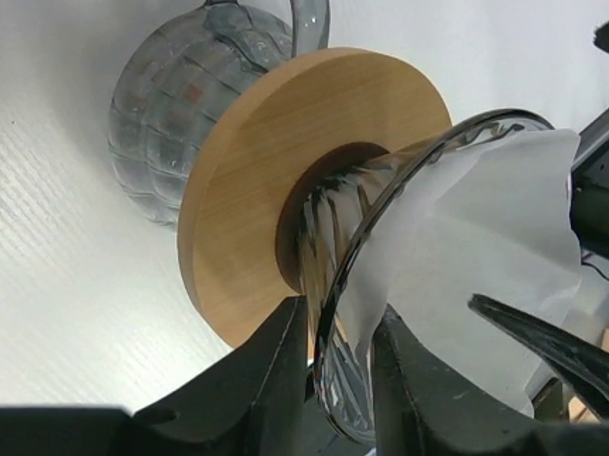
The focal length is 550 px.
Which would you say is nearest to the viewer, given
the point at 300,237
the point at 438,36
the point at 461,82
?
the point at 300,237

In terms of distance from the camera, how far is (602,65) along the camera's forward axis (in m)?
0.48

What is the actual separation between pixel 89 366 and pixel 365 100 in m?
0.20

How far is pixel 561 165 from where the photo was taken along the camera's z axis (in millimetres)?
146

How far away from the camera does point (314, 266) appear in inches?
6.43

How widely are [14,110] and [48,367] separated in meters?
0.13

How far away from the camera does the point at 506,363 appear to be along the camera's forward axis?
6.67 inches

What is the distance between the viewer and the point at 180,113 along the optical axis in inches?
8.76

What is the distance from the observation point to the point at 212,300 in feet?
0.52

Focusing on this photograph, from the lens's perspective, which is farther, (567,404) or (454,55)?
(567,404)

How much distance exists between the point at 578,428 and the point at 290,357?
78 mm

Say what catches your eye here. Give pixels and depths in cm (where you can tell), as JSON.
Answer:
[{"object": "glass dripper", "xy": [351, 211]}, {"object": "white paper filter", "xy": [496, 236], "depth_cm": 15.7}, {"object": "round wooden collar", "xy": [276, 160], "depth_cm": 15.9}, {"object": "grey glass carafe", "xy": [177, 89]}]

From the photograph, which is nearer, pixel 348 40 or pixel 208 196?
pixel 208 196

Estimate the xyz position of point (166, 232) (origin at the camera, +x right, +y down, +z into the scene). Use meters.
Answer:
(-0.070, 0.002, 0.283)

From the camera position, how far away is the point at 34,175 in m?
0.23

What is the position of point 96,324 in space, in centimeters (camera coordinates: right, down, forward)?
(-10.4, 4.8, 27.9)

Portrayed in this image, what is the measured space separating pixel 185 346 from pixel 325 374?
0.652 ft

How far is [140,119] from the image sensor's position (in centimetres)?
23.6
